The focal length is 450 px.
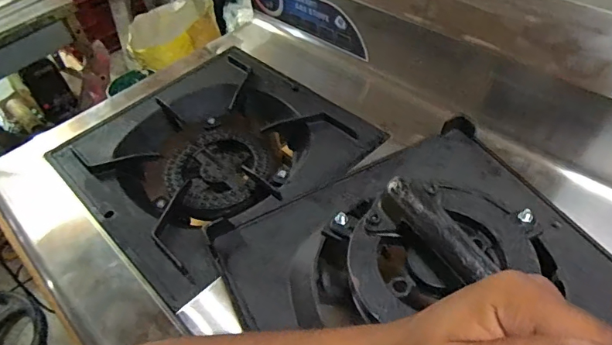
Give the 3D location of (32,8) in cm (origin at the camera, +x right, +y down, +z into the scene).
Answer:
(-95.5, -57.2, 160.0)

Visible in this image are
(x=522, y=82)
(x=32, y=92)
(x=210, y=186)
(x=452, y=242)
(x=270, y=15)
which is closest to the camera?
(x=452, y=242)

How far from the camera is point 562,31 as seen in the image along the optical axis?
1.326 ft

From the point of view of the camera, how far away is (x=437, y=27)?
0.483m

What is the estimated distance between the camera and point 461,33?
18.23 inches

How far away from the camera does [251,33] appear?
2.303 feet

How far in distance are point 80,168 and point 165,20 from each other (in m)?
1.095

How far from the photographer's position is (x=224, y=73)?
627 millimetres

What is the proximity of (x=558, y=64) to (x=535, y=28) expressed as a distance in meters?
0.039

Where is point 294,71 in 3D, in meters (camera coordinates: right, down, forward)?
(-0.017, -0.150, 0.681)

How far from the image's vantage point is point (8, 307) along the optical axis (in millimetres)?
1547

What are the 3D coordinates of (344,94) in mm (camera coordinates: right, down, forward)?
(55, -110, 642)

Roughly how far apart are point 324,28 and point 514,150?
0.299 meters

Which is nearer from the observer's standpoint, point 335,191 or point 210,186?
point 335,191

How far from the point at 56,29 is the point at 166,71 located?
1.247 metres

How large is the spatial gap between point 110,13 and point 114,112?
1.996 m

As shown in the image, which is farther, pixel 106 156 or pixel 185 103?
pixel 185 103

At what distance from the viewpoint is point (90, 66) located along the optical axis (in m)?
1.848

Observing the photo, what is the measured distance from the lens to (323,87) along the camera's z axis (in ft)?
2.170

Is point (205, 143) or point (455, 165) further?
point (205, 143)

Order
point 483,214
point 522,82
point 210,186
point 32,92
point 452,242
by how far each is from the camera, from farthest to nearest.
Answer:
point 32,92
point 210,186
point 522,82
point 483,214
point 452,242

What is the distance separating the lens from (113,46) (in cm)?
247.1

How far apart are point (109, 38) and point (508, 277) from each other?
2.598 metres
